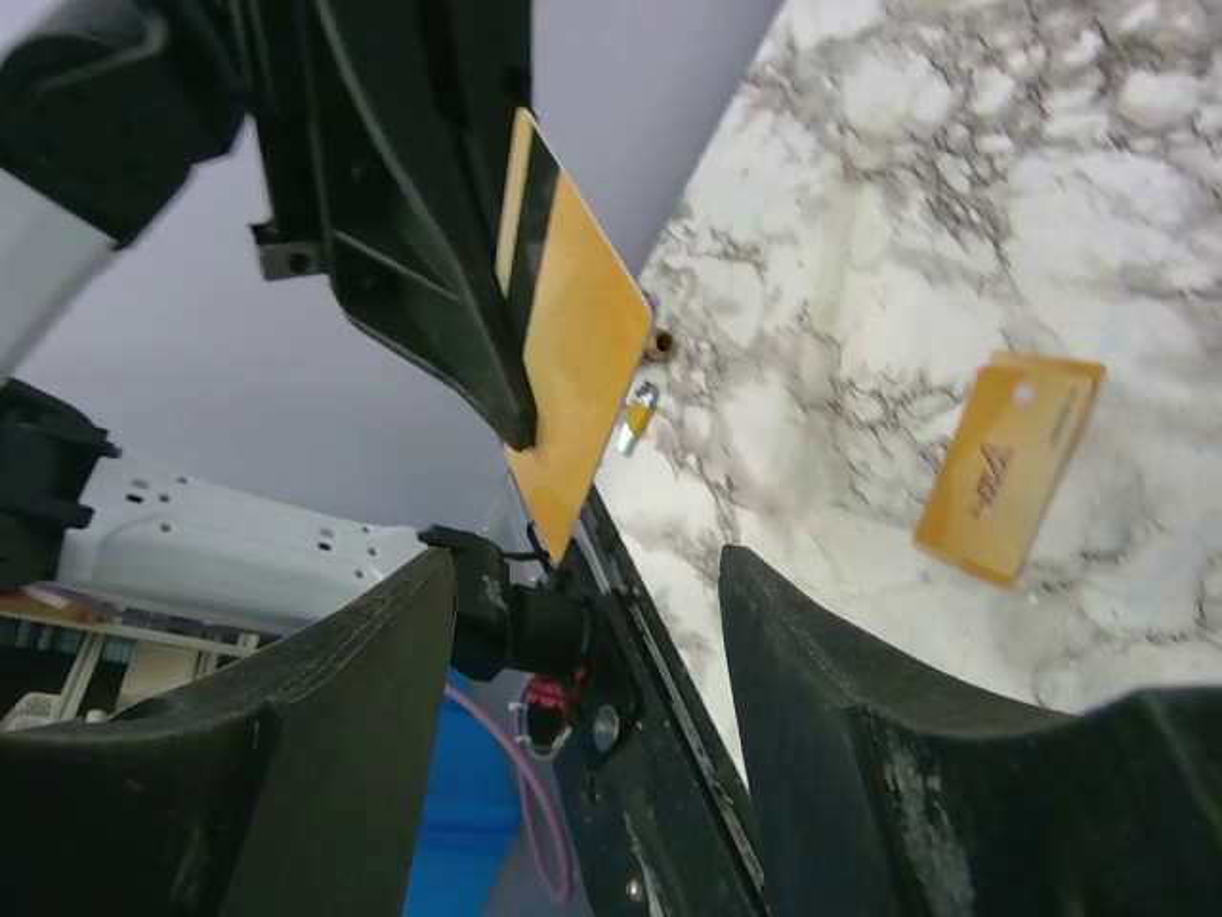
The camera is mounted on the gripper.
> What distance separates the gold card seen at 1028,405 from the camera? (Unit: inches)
around 12.4 inches
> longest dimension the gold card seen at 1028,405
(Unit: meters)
around 0.096 meters
